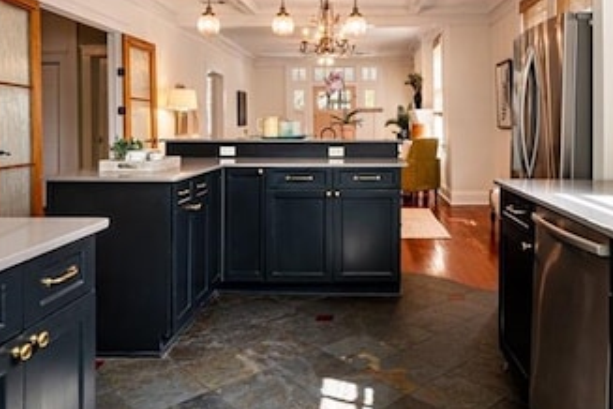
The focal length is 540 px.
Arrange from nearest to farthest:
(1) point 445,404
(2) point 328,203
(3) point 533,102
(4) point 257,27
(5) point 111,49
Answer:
(1) point 445,404
(3) point 533,102
(2) point 328,203
(5) point 111,49
(4) point 257,27

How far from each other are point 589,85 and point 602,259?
1.55m

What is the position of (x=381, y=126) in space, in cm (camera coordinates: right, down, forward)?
(180, -186, 1240)

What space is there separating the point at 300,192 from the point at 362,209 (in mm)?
452

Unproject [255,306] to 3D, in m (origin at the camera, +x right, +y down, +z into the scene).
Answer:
(-0.32, 0.66, 3.78)

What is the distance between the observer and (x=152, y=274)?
9.96 ft

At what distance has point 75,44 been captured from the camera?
726cm

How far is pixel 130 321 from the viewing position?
3057mm

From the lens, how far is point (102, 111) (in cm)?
765

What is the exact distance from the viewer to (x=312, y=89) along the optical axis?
1275cm

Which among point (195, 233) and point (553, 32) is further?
point (195, 233)

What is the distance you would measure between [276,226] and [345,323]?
89 centimetres

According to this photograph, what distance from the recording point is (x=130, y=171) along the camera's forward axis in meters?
3.16

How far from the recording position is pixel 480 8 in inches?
273

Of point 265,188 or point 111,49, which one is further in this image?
point 111,49

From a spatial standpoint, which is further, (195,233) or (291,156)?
(291,156)

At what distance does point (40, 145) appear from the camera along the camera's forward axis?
452 cm

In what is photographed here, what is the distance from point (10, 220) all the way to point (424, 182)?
20.6ft

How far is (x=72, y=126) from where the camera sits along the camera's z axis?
7.44m

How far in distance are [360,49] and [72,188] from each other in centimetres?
939

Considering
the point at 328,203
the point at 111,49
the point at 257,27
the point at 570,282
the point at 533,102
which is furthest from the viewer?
the point at 257,27

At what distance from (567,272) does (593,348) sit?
26 centimetres

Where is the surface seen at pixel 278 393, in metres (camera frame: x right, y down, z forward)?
(-0.11, 0.84, 2.58)
